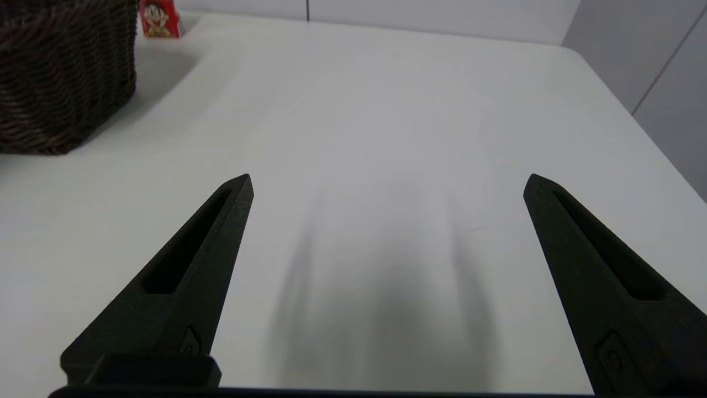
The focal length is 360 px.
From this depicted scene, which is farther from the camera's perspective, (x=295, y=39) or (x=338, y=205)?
(x=295, y=39)

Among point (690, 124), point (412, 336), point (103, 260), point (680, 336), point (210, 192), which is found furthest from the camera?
point (690, 124)

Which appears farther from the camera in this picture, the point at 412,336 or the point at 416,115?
the point at 416,115

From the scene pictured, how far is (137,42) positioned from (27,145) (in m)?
0.267

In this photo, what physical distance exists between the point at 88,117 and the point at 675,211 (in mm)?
491

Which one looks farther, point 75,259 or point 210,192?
point 210,192

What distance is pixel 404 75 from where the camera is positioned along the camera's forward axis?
44.2cm

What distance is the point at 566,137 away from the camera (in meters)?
0.351

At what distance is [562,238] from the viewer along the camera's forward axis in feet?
0.333

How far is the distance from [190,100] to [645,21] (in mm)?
731

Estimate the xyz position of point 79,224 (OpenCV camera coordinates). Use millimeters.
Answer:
(-183, 16, 236)

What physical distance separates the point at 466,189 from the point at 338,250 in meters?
0.119

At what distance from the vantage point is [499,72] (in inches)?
18.32

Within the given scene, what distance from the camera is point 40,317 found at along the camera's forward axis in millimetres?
186

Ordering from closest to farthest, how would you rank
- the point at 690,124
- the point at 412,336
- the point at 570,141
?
the point at 412,336, the point at 570,141, the point at 690,124

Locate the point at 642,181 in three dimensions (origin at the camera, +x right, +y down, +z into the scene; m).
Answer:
(0.246, -0.017, 0.303)

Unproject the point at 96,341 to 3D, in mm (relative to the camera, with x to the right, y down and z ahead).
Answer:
(-48, 26, 66)

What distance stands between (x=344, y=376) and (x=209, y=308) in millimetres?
104

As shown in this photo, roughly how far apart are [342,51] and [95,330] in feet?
1.583

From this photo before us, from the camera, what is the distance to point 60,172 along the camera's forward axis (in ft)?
0.898

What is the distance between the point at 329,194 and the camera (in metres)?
0.270

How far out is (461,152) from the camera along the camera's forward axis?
1.054ft

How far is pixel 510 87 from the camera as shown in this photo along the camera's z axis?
43.2 cm
